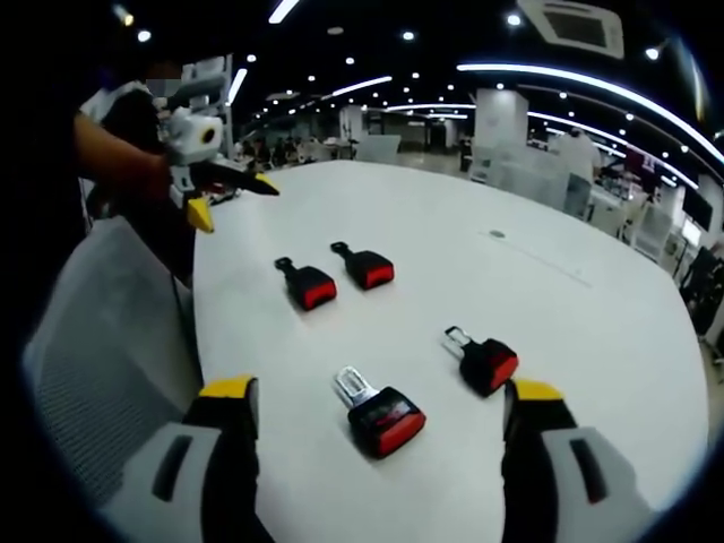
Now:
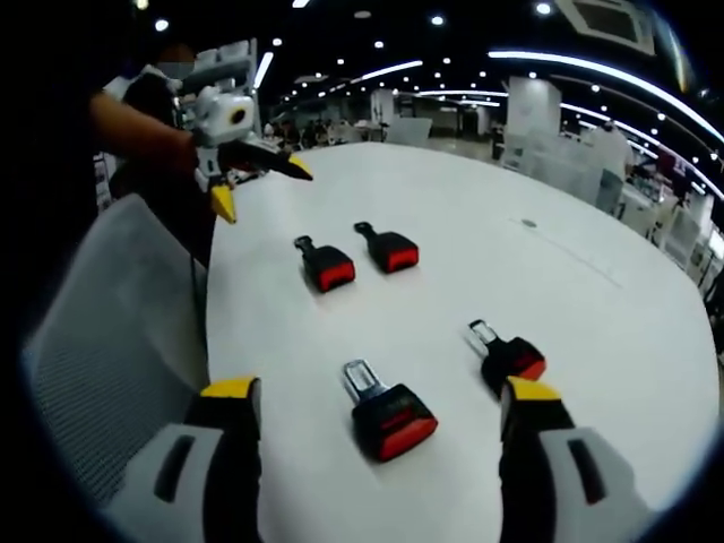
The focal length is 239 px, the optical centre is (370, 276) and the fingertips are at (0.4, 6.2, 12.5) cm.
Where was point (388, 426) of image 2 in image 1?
[382, 423]
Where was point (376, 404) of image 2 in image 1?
[368, 406]
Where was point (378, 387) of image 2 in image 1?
[368, 392]
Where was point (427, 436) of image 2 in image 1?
[417, 431]
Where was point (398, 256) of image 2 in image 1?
[375, 273]
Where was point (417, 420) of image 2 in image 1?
[408, 416]
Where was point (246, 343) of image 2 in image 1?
[238, 359]
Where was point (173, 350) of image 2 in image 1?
[158, 369]
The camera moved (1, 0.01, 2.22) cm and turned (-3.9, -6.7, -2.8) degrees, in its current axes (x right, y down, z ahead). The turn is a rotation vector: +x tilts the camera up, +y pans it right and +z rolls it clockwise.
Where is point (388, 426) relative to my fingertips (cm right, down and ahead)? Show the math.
In image 1: (382, 423)
Lens distortion: significant, but it mostly cancels in the depth
With the camera's turn undone = (382, 423) rotated by (3.9, 6.7, 2.8) degrees = (403, 404)
Shift in y = 404 - 426 = -22 px
Pixels from centre = 404 - 276 = 128 px
Depth = (focal length * move down - pixels from centre * move ahead) / shift = (239 * 0.01 - 128 * 2.22) / (-22) = (2.39 - 284.16) / (-22) = -281.77 / (-22) = 12.8 cm
Right of the camera ~ 1.1 cm
Down from the camera ~ 9.3 cm
From the fingertips = (right, down, depth) - fingertips = (1.1, 9.3, 12.8) - (0.4, 6.2, 12.5) = (0.7, 3.1, 0.3) cm
Between the fingers? no
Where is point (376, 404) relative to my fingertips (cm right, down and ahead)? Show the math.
In image 1: (368, 406)
Lens distortion: too large to triangulate
Depth by eye ~ 14.7 cm
Right of the camera ~ 0.4 cm
Down from the camera ~ 8.7 cm
From the fingertips = (right, down, depth) - fingertips = (0.4, 8.7, 14.7) - (0.4, 6.2, 12.5) = (0.0, 2.5, 2.2) cm
Between the fingers? no
